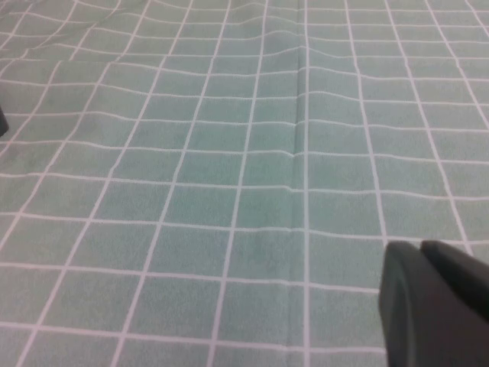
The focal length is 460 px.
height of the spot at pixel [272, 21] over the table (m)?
about 0.000 m

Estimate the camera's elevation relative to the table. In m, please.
about 0.221 m

